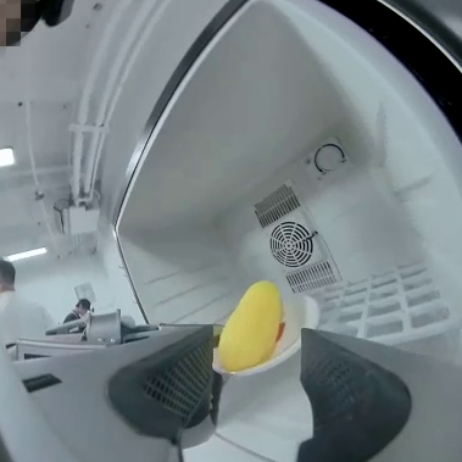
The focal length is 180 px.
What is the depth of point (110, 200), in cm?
232.9
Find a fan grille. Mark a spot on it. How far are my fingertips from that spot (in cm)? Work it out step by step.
Where the fingertips would meet: pixel (242, 326), depth ≈ 10.7 cm
Fan grille: pixel (290, 239), depth ≈ 30.5 cm
Forward = object depth - fingertip depth = 30.5 - 10.7 = 19.8 cm
Right of the fingertips ≈ 6.8 cm
Down from the fingertips ≈ -5.4 cm
Total distance = sqrt(forward^2 + right^2 + down^2) = sqrt(19.8^2 + 6.8^2 + (-5.4)^2) = 21.6 cm
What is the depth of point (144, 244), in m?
0.305
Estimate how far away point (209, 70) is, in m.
0.107
